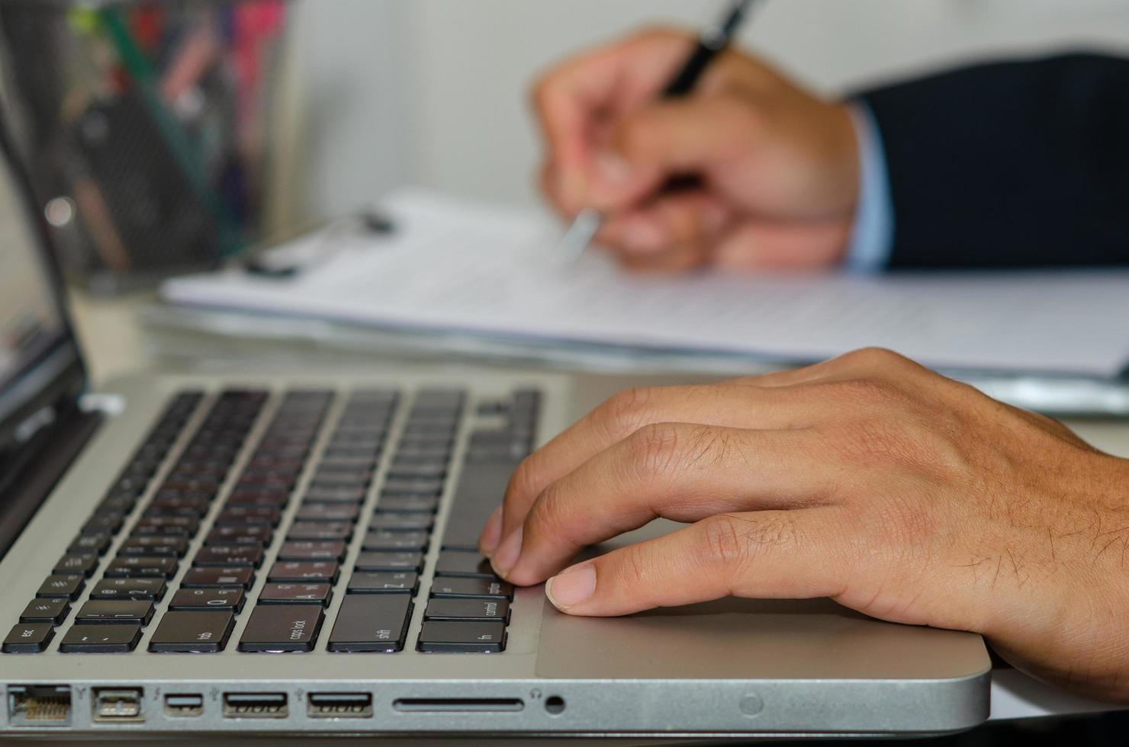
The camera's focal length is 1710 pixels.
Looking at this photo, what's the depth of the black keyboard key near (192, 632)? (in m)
0.350
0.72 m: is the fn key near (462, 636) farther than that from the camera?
No.
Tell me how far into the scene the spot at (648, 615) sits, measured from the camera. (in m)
0.357
